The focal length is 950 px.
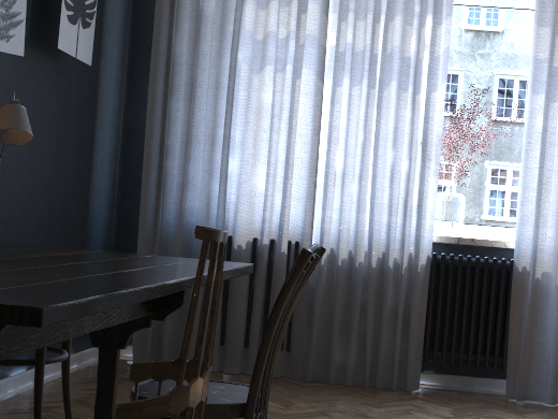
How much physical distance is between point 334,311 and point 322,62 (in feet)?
4.33

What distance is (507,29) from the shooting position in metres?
5.33

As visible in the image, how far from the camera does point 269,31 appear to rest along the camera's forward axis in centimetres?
520

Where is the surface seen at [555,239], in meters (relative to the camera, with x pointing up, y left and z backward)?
(-0.15, -1.45, -4.89)

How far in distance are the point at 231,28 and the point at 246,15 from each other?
11 centimetres

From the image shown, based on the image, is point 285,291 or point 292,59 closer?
point 285,291

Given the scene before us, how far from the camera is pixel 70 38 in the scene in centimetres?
439

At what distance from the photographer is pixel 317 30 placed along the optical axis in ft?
16.9

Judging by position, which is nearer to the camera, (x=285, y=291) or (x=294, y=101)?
(x=285, y=291)

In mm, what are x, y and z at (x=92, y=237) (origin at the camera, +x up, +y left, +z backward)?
(-152, 982, -5167)

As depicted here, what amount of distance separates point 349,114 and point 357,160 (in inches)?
9.8

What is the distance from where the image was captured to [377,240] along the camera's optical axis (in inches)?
198

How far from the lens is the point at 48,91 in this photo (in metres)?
4.48

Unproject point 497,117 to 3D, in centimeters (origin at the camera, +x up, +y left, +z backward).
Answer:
(52, -124, -533)

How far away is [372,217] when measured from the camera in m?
5.01

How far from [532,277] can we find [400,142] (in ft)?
3.25

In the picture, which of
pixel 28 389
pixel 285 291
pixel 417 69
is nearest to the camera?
pixel 285 291

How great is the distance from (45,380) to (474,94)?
8.35ft

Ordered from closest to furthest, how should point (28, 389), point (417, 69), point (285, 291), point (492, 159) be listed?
point (285, 291) < point (28, 389) < point (417, 69) < point (492, 159)

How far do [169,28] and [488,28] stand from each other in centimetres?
178

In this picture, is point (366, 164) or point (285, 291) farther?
point (366, 164)

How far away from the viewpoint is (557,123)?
16.1 ft

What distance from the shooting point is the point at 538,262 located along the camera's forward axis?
4.86 metres
